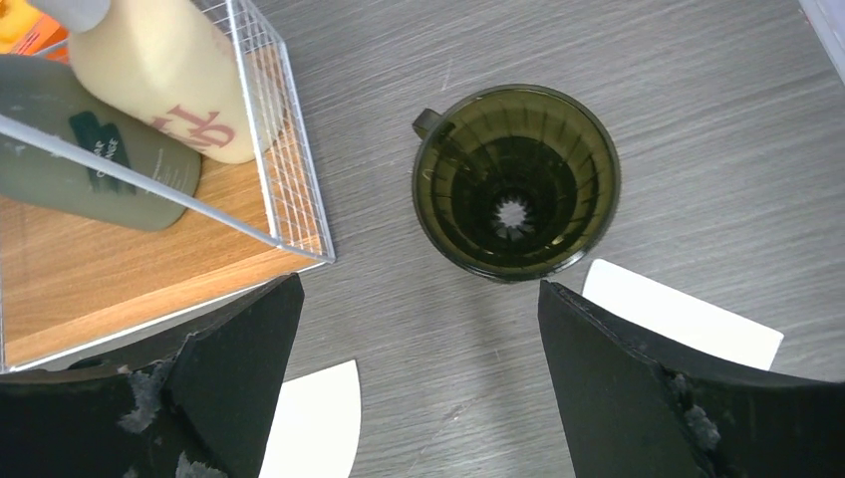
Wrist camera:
Question: On the horizontal interval spanning the centers of the dark green dripper and the white coffee filter, which end, left or right, is the white coffee filter at? Format: JSON
Answer: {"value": "left"}

Question: Would the dark green dripper have to shift right in the image to move horizontally toward the white coffee filter? Format: JSON
Answer: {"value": "no"}

